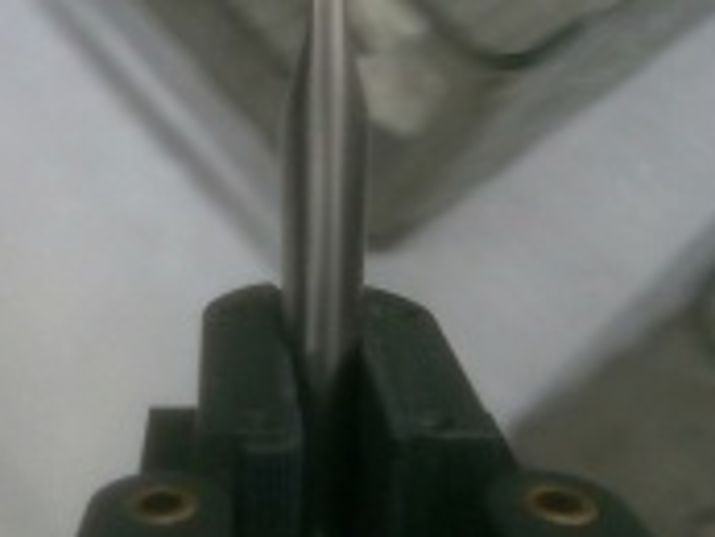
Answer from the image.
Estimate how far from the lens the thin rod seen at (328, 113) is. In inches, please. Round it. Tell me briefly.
The range from the camera to the thin rod seen at (328, 113) is 4 in.
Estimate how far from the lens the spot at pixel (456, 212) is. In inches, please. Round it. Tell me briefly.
The range from the camera to the spot at pixel (456, 212) is 10 in.
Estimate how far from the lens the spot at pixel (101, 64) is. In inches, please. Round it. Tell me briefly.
The range from the camera to the spot at pixel (101, 64) is 9 in.
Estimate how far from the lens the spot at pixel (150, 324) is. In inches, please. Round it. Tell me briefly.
The range from the camera to the spot at pixel (150, 324) is 8 in.
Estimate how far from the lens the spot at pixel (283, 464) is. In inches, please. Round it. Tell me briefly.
The range from the camera to the spot at pixel (283, 464) is 3 in.
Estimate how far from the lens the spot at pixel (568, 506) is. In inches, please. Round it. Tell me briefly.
The range from the camera to the spot at pixel (568, 506) is 3 in.
